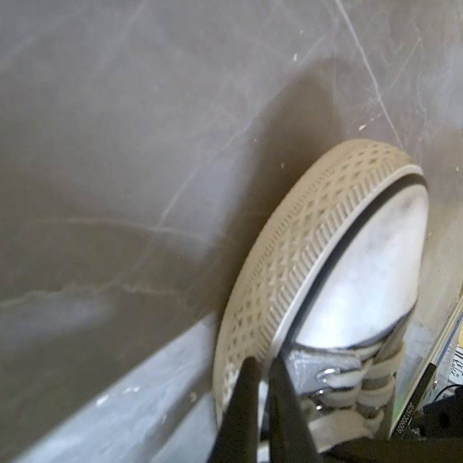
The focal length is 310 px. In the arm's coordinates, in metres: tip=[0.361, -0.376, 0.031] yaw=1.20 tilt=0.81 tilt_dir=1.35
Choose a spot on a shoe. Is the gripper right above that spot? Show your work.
Shoe: at (326, 287)
Going straight down, the gripper lands at: (227, 347)
Error right in the image ~ 0.017 m
Error up in the image ~ 0.026 m
Image right, in the arm's axes = (cos(yaw), sin(yaw)) = (cos(1.20), sin(1.20)) = (0.362, 0.932)
Image up, in the arm's axes = (-sin(yaw), cos(yaw)) = (-0.932, 0.362)
Move = error right * image right + error up * image up = 0.017 * (0.362, 0.932) + 0.026 * (-0.932, 0.362) = (-0.018, 0.025) m
New position = tip + move = (0.361, -0.376) + (-0.018, 0.025) = (0.343, -0.351) m
Length of the move = sqrt((-0.018)**2 + 0.025**2) = 0.031 m
Lined up (within 0.02 m)? 0.031 >= 0.02, so no
